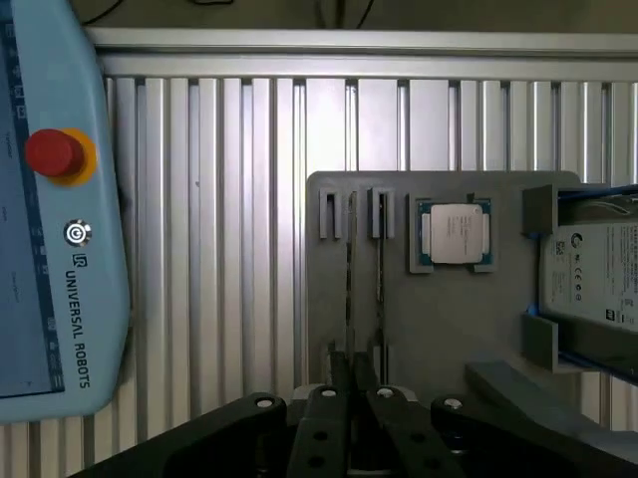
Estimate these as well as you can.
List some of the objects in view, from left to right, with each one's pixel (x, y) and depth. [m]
1. gray plastic fixture tray: [439, 322], 0.292 m
2. computer processor chip: [450, 233], 0.279 m

